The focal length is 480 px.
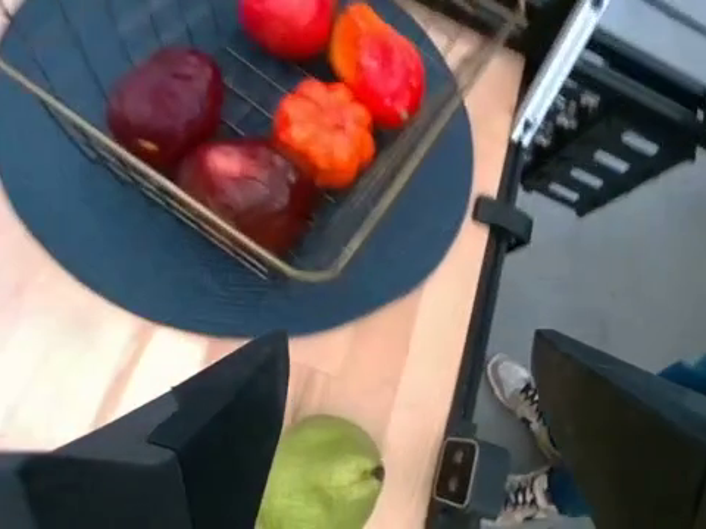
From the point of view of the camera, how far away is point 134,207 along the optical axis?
34.0 centimetres

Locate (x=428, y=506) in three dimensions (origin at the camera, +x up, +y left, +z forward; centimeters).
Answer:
(-17.0, -5.3, 33.0)

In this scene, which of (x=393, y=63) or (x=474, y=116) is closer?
(x=393, y=63)

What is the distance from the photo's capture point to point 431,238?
0.39 metres

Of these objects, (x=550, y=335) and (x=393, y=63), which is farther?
(x=393, y=63)

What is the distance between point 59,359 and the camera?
11.83 inches

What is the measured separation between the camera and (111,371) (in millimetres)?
306

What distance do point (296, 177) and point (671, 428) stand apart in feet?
0.88

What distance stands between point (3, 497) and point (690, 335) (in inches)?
71.14

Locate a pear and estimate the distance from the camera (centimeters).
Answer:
(318, 473), 25.0 centimeters

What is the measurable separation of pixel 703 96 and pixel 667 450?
0.63 meters

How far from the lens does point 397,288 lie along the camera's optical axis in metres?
0.37

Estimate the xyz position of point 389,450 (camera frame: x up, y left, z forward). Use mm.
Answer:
(-132, -26, 335)

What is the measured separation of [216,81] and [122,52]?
9.9 cm

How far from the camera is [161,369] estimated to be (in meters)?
0.31

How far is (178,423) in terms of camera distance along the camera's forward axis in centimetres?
6.4

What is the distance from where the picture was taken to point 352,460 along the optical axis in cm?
24.7

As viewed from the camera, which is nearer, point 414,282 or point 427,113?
point 414,282
